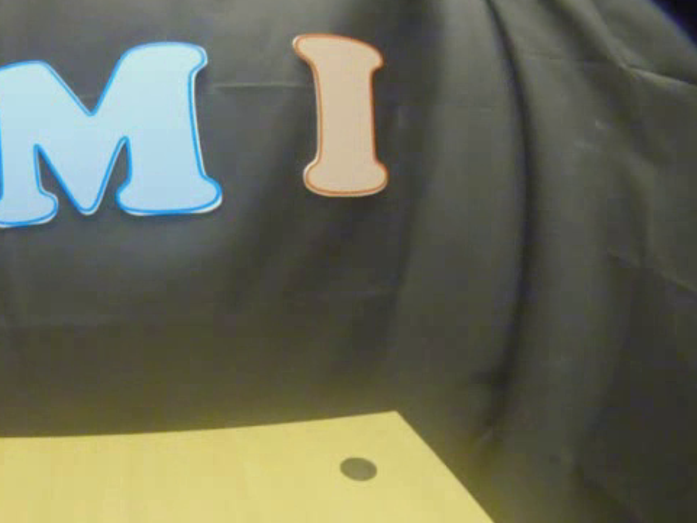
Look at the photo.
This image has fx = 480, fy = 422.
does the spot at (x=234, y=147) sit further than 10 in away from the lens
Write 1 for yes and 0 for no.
1
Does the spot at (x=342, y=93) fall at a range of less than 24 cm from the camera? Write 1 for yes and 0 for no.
0
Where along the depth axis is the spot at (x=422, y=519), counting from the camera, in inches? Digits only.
20.0
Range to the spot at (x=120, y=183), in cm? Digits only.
49.5
